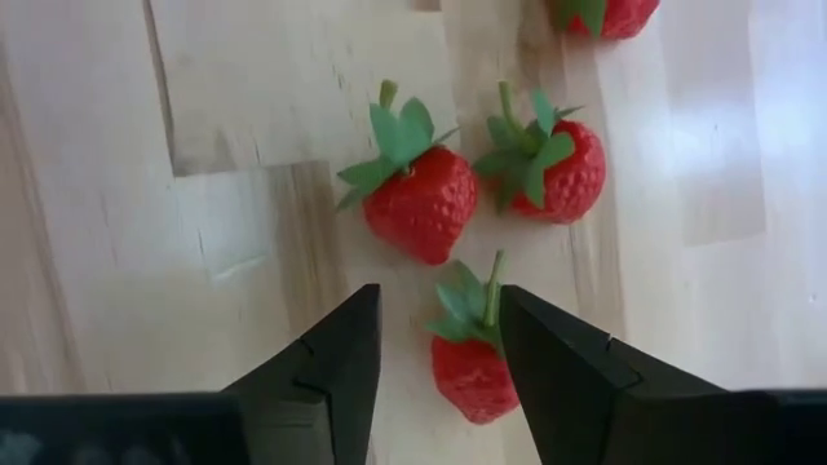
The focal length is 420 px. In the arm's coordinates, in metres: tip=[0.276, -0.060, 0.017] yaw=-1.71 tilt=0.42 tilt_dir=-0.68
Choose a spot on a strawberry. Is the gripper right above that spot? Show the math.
Strawberry: at (472, 368)
Where the gripper would land: (424, 288)
Offset right in the image ≈ 0.009 m
Offset up in the image ≈ -0.021 m
Image right, in the arm's axes = (cos(yaw), sin(yaw)) = (cos(-1.71), sin(-1.71)) = (-0.139, -0.990)
Image up, in the arm's axes = (-sin(yaw), cos(yaw)) = (0.990, -0.139)
Move = offset right × image right + offset up × image up = 0.009 × (-0.139, -0.990) + (-0.021) × (0.990, -0.139) = (-0.022, -0.006) m
New position = tip + move = (0.276, -0.060) + (-0.022, -0.006) = (0.254, -0.066) m
Distance to move = √((-0.022)² + (-0.006)²) = 0.023 m
Lined up (within 0.02 m)? 0.023 ≥ 0.02, so no
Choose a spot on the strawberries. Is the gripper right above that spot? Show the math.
Strawberries: at (420, 200)
Where the gripper would land: (424, 288)
Offset right in the image ≈ -0.009 m
Offset up in the image ≈ 0.026 m
Image right, in the arm's axes = (cos(yaw), sin(yaw)) = (cos(-1.71), sin(-1.71)) = (-0.139, -0.990)
Image up, in the arm's axes = (-sin(yaw), cos(yaw)) = (0.990, -0.139)
Move = offset right × image right + offset up × image up = -0.009 × (-0.139, -0.990) + 0.026 × (0.990, -0.139) = (0.027, 0.005) m
New position = tip + move = (0.276, -0.060) + (0.027, 0.005) = (0.303, -0.055) m
Distance to move = √(0.027² + 0.005²) = 0.027 m
Lined up (within 0.02 m)? 0.027 ≥ 0.02, so no
